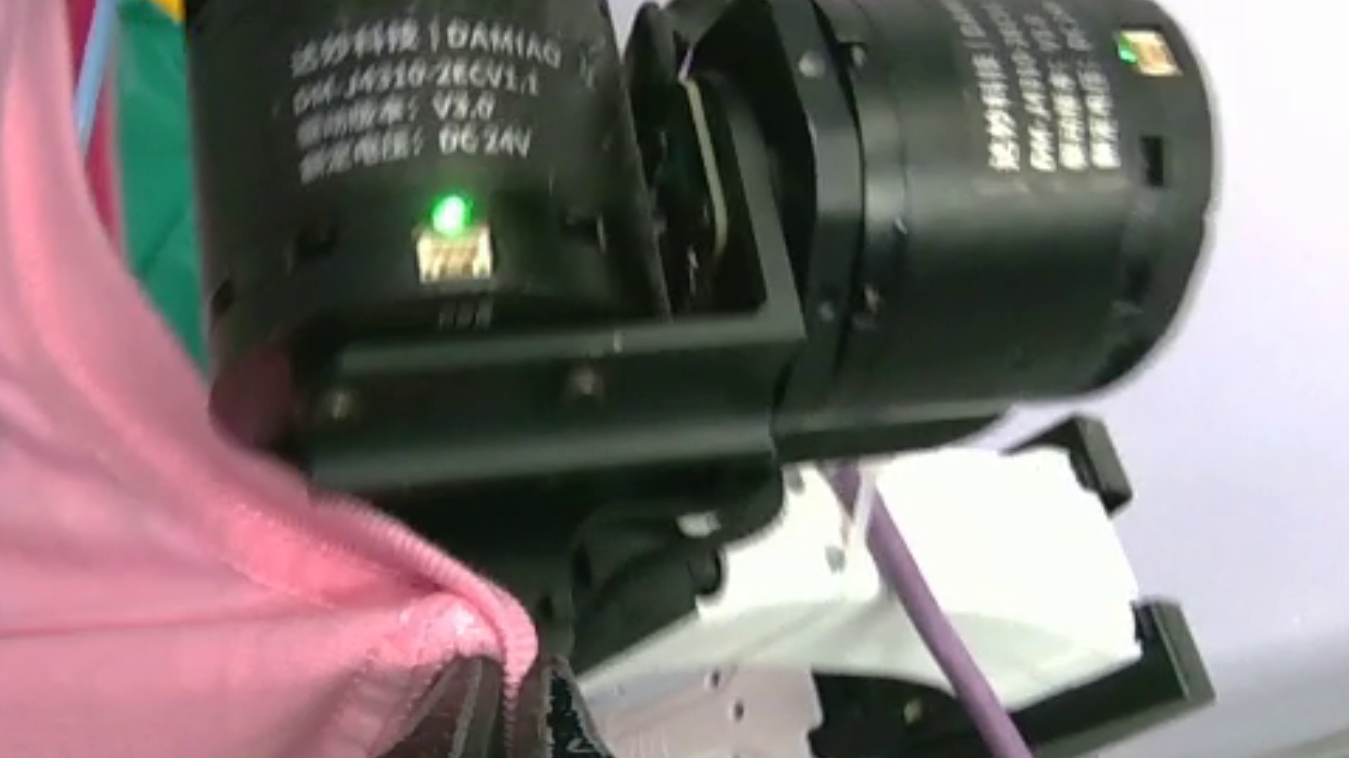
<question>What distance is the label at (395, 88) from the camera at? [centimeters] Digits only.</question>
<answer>11.4</answer>
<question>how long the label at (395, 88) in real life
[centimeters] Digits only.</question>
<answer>3.0</answer>
